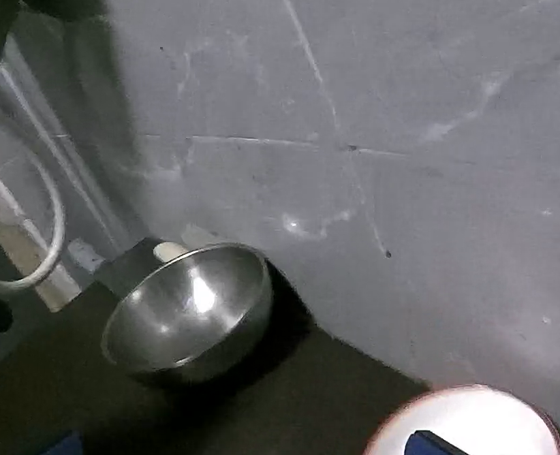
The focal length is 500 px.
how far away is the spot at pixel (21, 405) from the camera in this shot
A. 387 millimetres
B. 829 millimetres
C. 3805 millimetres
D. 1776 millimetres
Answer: A.
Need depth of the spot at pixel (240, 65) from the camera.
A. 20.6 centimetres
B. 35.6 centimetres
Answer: A.
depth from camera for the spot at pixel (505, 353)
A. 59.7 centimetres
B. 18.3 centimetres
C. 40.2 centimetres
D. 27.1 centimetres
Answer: B.
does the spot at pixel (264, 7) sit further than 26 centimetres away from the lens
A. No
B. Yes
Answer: A.
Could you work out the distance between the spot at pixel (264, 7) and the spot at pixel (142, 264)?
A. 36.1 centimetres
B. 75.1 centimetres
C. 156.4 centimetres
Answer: A.
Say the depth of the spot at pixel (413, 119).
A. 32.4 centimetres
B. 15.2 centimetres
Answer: B.
